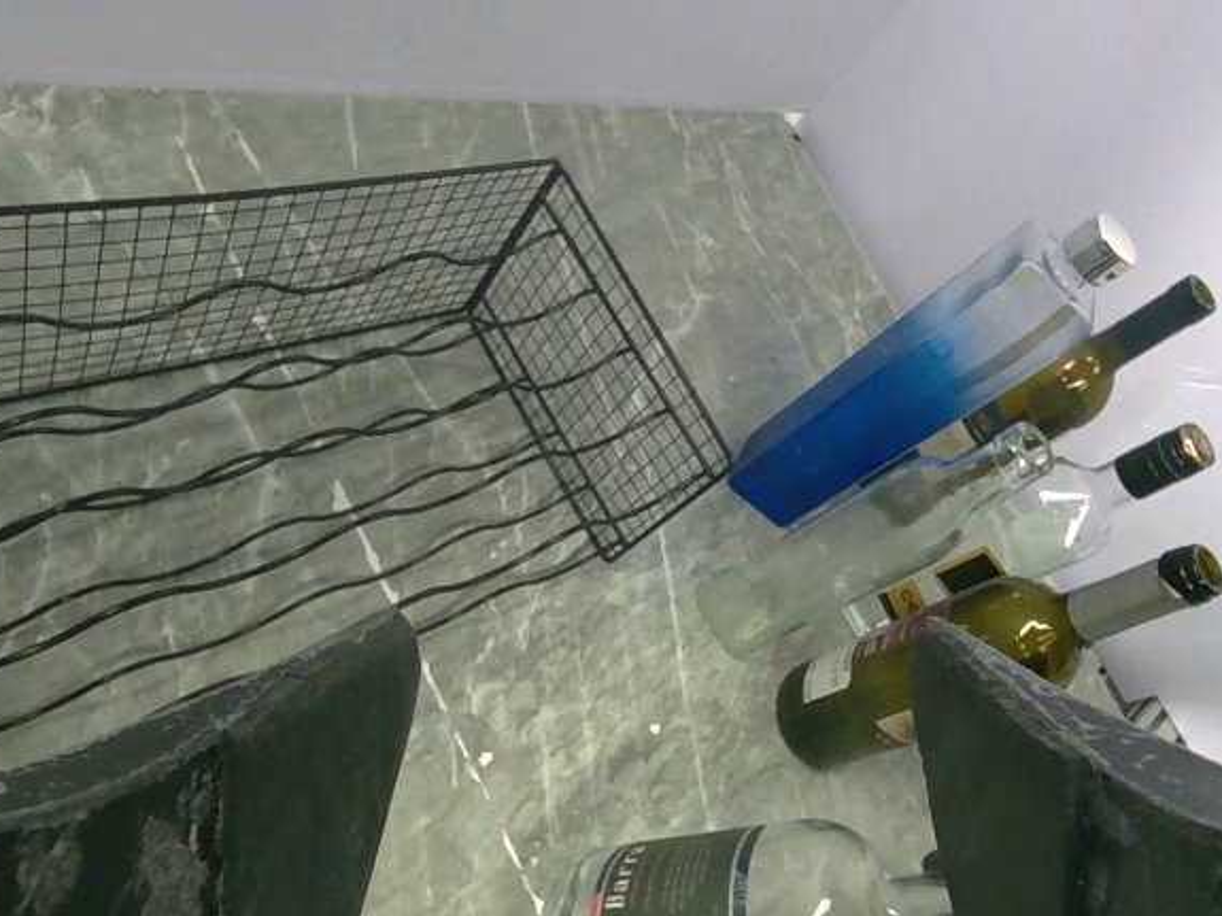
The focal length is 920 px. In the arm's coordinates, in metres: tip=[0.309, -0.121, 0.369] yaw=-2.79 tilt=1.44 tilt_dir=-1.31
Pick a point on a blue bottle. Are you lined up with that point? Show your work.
Blue bottle: at (1002, 319)
Spot straight below the gripper: (234, 886)
Error right in the image ~ 0.287 m
Error up in the image ~ 0.296 m
Image right, in the arm's axes = (cos(yaw), sin(yaw)) = (cos(-2.79), sin(-2.79)) = (-0.939, -0.344)
Image up, in the arm's axes = (-sin(yaw), cos(yaw)) = (0.344, -0.939)
Move = error right * image right + error up * image up = 0.287 * (-0.939, -0.344) + 0.296 * (0.344, -0.939) = (-0.168, -0.377) m
Target = tip + move = (0.309, -0.121) + (-0.168, -0.377) = (0.141, -0.498) m
Distance to move = sqrt((-0.168)**2 + (-0.377)**2) = 0.413 m
Lined up (within 0.02 m)? 0.413 >= 0.02, so no
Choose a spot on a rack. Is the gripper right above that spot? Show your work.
Rack: at (200, 423)
Spot straight below the gripper: (234, 886)
Error right in the image ~ -0.072 m
Error up in the image ~ 0.225 m
Image right, in the arm's axes = (cos(yaw), sin(yaw)) = (cos(-2.79), sin(-2.79)) = (-0.939, -0.344)
Image up, in the arm's axes = (-sin(yaw), cos(yaw)) = (0.344, -0.939)
Move = error right * image right + error up * image up = -0.072 * (-0.939, -0.344) + 0.225 * (0.344, -0.939) = (0.145, -0.187) m
Target = tip + move = (0.309, -0.121) + (0.145, -0.187) = (0.454, -0.308) m
Distance to move = sqrt(0.145**2 + (-0.187)**2) = 0.237 m
Lined up (within 0.02 m)? 0.237 >= 0.02, so no
